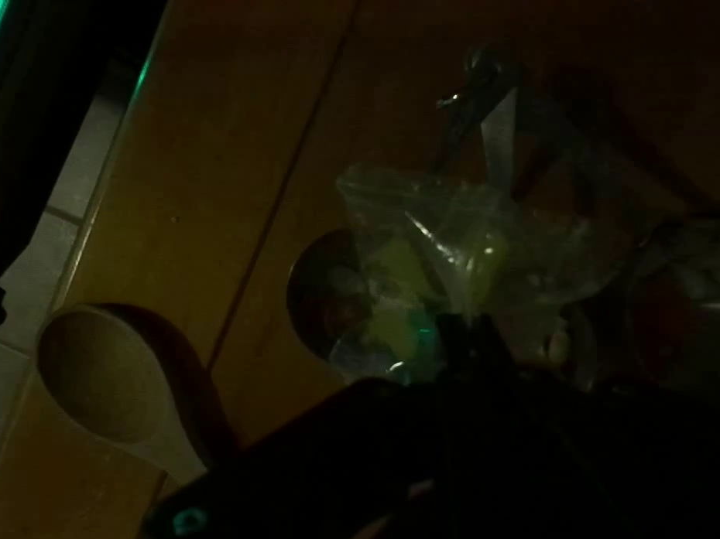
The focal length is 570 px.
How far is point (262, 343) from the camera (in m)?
0.277
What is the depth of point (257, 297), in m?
0.275
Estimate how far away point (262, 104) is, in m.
0.268
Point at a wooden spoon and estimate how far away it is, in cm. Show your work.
Pixel: (98, 364)
Opposite edges: (90, 431), (159, 362)
Size in pixels = √((159 − 90)² + (431 − 362)²) = 98 px
Physical size ≈ 4.8 cm
Depth = focal length × physical size ÷ size in pixels = 570 × 4.8 ÷ 98 = 27.9 cm
